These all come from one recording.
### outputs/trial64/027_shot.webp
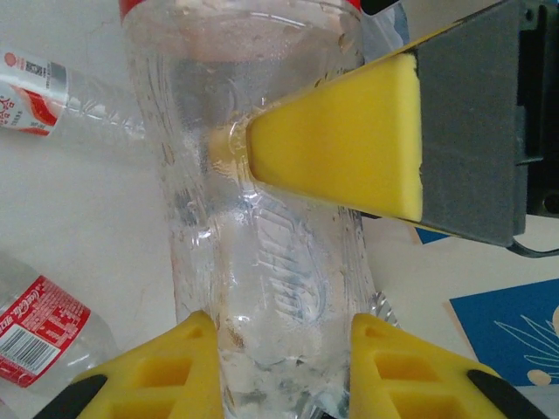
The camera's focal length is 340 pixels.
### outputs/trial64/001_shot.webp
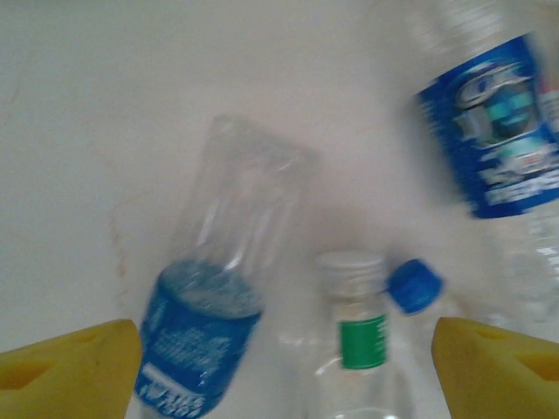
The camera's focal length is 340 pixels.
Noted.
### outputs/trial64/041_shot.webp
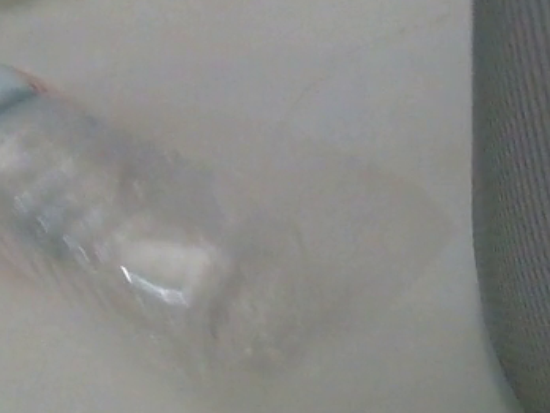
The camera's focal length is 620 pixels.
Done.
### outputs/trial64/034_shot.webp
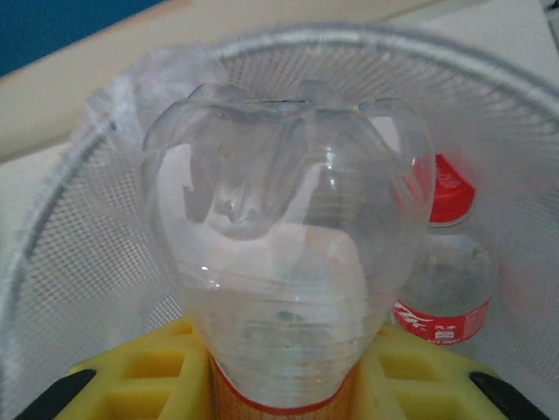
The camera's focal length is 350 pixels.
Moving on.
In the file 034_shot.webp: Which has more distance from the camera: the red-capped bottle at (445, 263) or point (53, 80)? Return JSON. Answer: {"estimate": "point (53, 80)"}
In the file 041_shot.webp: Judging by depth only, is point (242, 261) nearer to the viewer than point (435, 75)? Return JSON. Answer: {"estimate": true}
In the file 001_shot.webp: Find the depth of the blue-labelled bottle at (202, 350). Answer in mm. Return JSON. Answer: {"estimate_mm": 176}
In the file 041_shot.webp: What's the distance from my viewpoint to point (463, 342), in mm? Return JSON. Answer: {"estimate_mm": 194}
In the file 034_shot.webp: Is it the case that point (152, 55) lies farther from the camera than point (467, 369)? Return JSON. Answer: {"estimate": true}
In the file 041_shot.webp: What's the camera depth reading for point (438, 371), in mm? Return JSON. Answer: {"estimate_mm": 190}
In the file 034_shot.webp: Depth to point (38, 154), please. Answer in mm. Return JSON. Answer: {"estimate_mm": 603}
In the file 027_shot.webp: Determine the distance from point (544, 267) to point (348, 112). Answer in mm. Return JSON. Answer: {"estimate_mm": 685}
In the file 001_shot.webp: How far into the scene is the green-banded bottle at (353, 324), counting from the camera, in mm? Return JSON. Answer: {"estimate_mm": 186}
